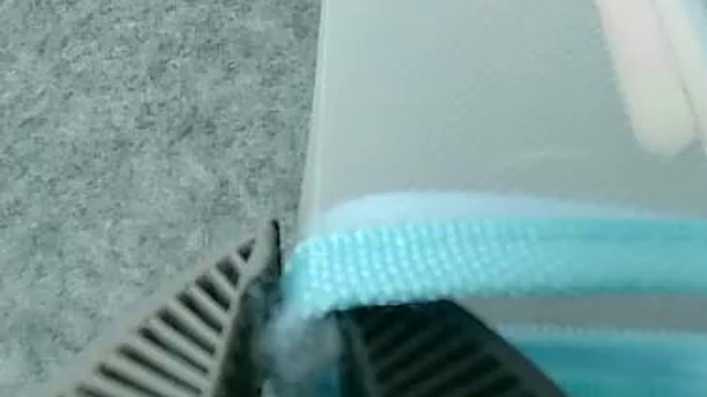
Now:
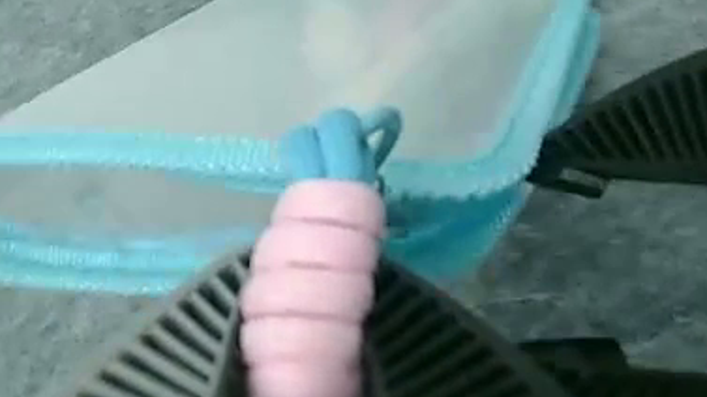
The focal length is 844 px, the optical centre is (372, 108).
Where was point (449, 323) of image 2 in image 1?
on the gripper
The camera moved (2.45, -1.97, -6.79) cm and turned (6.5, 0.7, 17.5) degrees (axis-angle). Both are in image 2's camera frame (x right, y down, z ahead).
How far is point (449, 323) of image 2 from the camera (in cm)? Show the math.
In image 1: it moves with the camera, so can't triangulate
Estimated depth ≈ 9.9 cm
